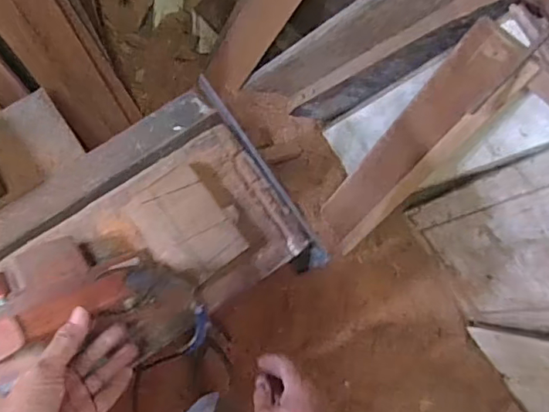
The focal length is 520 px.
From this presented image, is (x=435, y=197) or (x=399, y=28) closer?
(x=399, y=28)

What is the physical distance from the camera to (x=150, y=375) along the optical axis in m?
1.285

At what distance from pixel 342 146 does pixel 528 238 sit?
465mm

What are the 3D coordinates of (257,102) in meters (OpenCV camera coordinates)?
(-0.049, -0.262, 1.348)

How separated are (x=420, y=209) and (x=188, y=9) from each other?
781 millimetres

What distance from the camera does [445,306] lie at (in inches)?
61.11

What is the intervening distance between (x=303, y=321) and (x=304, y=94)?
601 mm

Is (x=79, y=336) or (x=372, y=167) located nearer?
(x=79, y=336)

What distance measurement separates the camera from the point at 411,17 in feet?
3.520

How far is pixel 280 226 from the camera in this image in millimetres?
687

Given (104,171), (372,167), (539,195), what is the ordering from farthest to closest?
(372,167) → (539,195) → (104,171)

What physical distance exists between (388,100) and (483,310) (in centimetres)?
63.0

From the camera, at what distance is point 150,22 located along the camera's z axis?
4.176 ft

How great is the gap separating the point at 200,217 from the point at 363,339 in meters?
1.005

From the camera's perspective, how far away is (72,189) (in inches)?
32.05

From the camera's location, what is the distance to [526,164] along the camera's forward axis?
112.4cm

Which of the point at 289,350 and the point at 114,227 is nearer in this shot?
the point at 114,227

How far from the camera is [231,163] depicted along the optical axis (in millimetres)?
690

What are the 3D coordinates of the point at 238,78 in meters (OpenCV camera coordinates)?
(-0.094, -0.311, 1.297)

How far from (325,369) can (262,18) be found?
0.918 meters

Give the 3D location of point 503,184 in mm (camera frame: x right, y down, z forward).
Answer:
(472, -44, 1203)

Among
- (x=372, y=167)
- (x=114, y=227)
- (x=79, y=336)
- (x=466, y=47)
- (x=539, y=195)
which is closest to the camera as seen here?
(x=79, y=336)

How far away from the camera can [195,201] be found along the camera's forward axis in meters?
0.634
